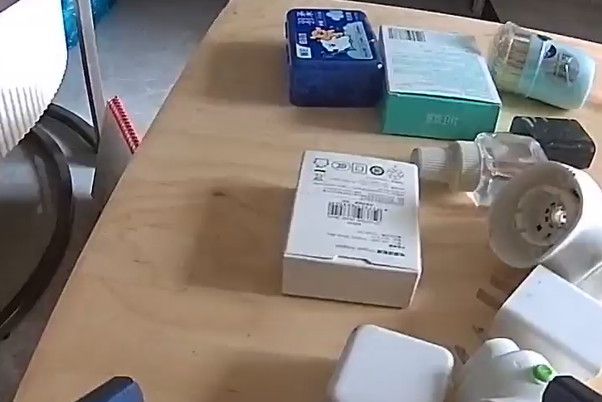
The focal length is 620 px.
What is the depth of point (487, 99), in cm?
35.6
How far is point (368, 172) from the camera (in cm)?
29.6
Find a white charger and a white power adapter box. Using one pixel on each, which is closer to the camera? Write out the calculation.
White charger: pixel (390, 379), depth ≈ 21.0 cm
White power adapter box: pixel (354, 233), depth ≈ 26.4 cm
Comparison: 21.0 < 26.4
Answer: white charger
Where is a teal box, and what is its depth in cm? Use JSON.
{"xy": [441, 91], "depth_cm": 35.6}
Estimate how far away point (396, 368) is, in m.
0.214
